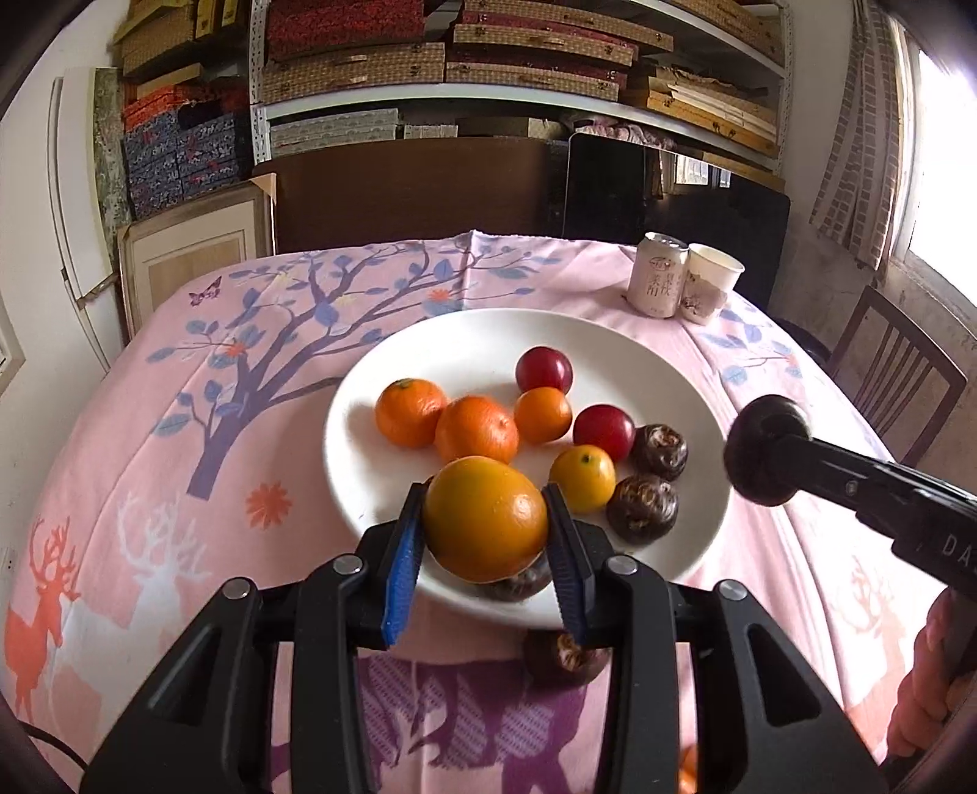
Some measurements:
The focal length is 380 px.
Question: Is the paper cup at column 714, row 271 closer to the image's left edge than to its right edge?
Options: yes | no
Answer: no

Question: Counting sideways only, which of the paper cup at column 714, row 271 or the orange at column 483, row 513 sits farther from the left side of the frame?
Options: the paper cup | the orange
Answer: the paper cup

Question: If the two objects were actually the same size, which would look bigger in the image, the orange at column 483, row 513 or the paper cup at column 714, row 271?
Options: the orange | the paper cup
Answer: the orange

